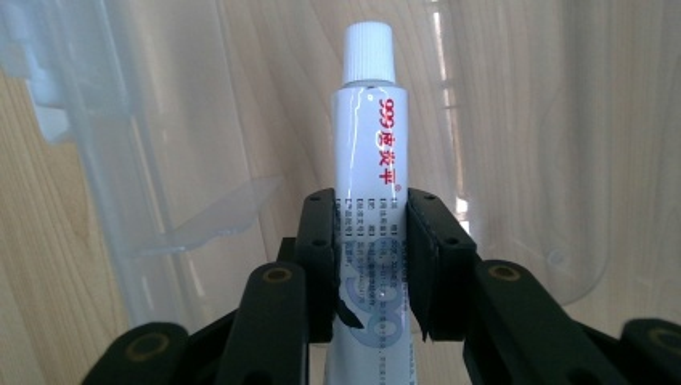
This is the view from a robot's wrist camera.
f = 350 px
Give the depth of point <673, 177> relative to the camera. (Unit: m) The depth of point <673, 177> is 0.175 m.
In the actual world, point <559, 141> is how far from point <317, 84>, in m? The vector from point <559, 141> to point <317, 84> has a length of 0.120 m.
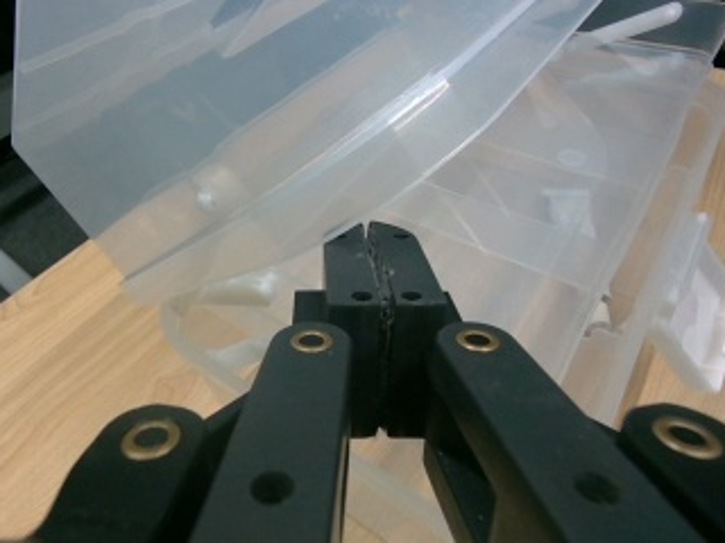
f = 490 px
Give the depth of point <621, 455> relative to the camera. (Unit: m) The depth of point <621, 455> is 0.056 m.
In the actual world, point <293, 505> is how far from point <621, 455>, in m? The vector from point <293, 505> to point <621, 455> has a length of 0.036 m.
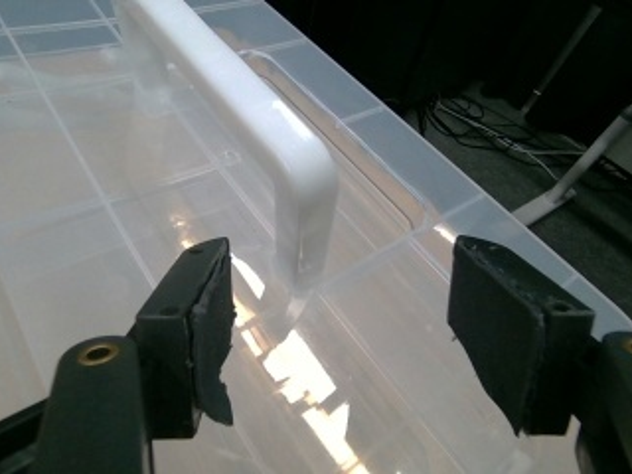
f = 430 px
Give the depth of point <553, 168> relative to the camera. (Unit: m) The depth of point <553, 168> is 1.718 m.
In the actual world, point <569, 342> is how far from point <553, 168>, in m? The vector from point <569, 342> to point <553, 168> has a length of 1.900 m.
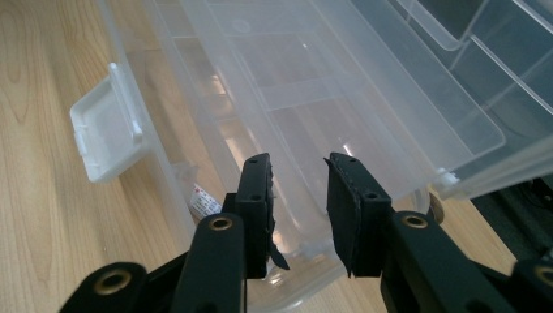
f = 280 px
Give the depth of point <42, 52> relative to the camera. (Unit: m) The depth of point <42, 52> is 0.289 m.
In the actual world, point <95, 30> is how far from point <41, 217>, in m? The vector from point <95, 30> to point <41, 217> has a length of 0.226 m.
